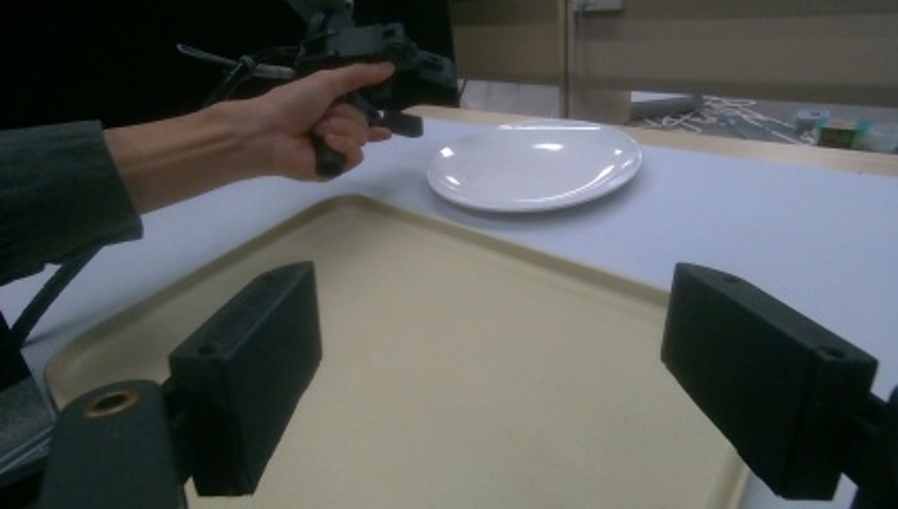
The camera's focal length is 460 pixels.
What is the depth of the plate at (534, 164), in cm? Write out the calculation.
Physical size ≈ 20.0 cm
Edges: (428, 176), (641, 155)
Size in pixels = √((641 - 428)² + (176 - 155)²) = 214 px
Distance = focal length × physical size / size in pixels = 460 × 20.0 / 214 = 43.0 cm
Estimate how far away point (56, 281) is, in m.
0.36
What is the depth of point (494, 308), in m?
0.30
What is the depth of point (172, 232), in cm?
46.1
